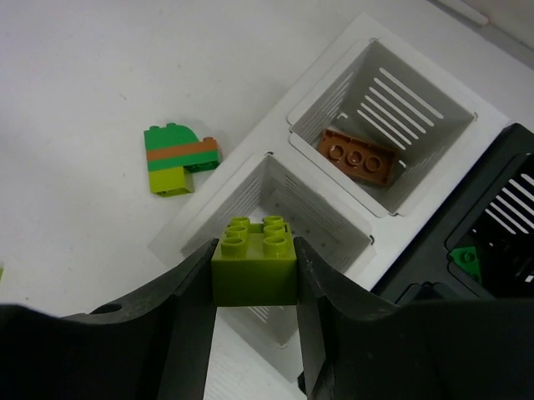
vertically in the picture, does the green brick at (254, 257) go down or up to reach the yellow-green brick at (171, 181)? Up
Seen from the wrist camera, is moving the green brick at (254, 257) toward the yellow-green brick at (171, 181) a move to the right or to the left? Left
The yellow-green brick at (171, 181) is the target. Does the green brick at (254, 257) need to go farther from the camera or closer to it to reach it? Answer with one word. Farther
